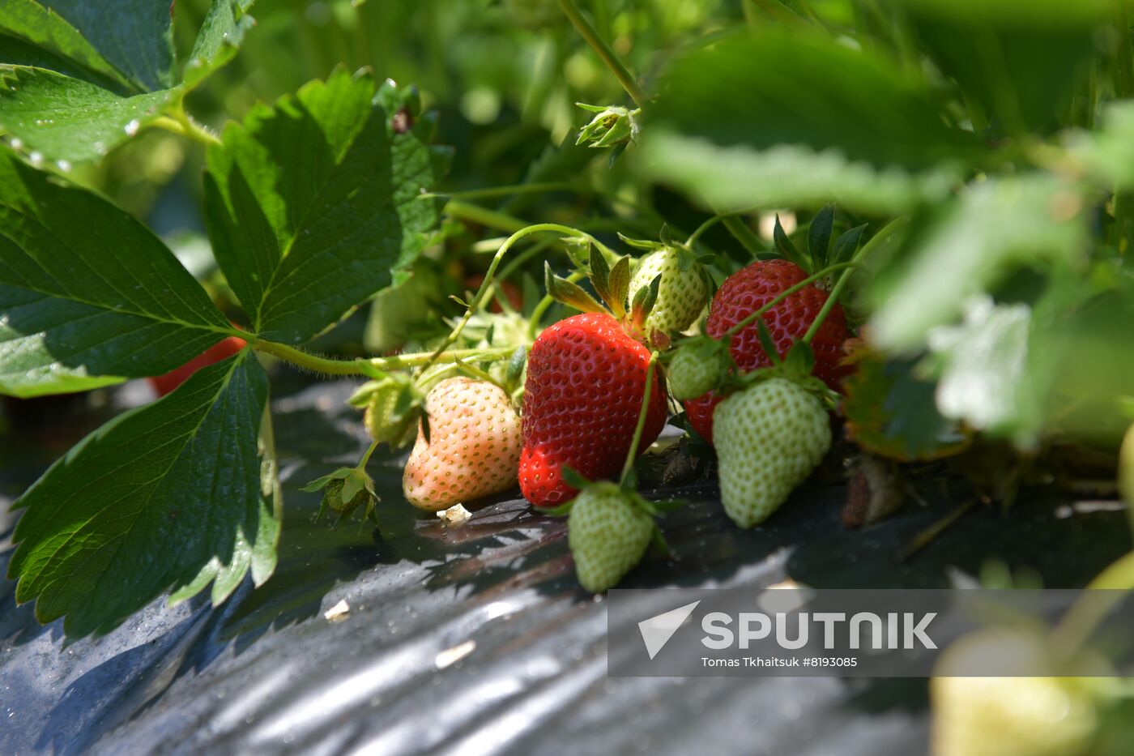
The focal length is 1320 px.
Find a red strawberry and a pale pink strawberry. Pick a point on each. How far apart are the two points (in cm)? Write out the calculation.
Red strawberry: at (583, 405), depth: about 26.5 cm
Pale pink strawberry: at (464, 445), depth: about 28.2 cm
Difference across the image: about 2.7 cm
Depth difference = 28.2 - 26.5 = 1.7 cm
Distance = sqrt(difference across the image^2 + depth difference^2) = sqrt(2.7^2 + 1.7^2) = 3.2 cm
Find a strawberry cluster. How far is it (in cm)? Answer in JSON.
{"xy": [625, 403], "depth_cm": 26.5}
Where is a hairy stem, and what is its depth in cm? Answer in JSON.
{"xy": [379, 361], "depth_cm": 27.9}
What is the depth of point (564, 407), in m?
0.267
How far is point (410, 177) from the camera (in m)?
0.276
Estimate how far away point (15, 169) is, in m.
0.264
